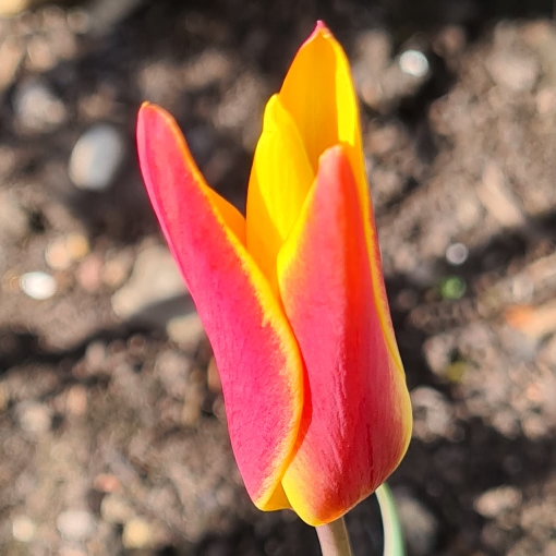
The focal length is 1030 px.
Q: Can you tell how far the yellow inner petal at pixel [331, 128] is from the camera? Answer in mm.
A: 109
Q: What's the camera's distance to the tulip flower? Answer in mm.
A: 101
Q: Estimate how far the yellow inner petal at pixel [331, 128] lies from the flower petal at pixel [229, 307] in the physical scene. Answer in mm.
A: 23
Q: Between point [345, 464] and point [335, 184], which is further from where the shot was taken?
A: point [345, 464]
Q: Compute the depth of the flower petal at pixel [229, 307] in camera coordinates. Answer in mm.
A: 103
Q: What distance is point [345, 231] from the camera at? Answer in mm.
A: 94
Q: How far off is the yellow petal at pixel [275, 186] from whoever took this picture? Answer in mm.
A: 104
